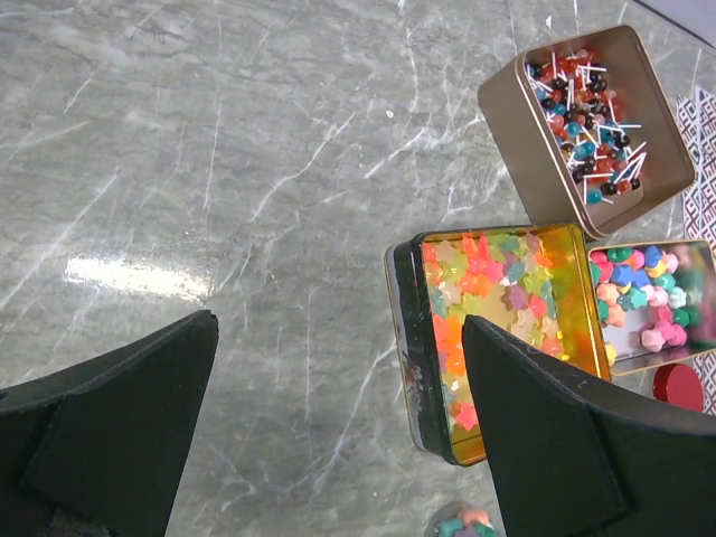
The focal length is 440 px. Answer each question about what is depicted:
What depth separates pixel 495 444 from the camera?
115 mm

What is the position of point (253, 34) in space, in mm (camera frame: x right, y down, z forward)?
(-82, -189, 346)

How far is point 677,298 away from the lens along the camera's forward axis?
0.478 metres

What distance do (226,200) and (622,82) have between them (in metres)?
0.449

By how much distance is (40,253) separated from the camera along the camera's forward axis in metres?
0.271

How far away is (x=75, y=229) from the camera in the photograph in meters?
0.280

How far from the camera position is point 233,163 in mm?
325

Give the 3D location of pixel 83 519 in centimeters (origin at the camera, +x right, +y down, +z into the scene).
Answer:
(-5.0, 4.6, 7.9)

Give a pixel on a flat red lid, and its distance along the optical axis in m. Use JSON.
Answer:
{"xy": [677, 386], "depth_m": 0.462}

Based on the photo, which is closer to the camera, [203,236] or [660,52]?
[203,236]

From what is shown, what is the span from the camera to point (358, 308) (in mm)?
348

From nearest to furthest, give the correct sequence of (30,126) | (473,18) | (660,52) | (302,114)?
(30,126) < (302,114) < (473,18) < (660,52)

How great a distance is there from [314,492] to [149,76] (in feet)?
1.057

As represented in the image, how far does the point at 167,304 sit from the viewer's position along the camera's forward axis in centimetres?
29.5

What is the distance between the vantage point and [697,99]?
579mm

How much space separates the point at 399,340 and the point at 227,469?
157 millimetres

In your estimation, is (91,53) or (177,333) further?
(91,53)

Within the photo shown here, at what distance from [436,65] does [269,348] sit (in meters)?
0.304
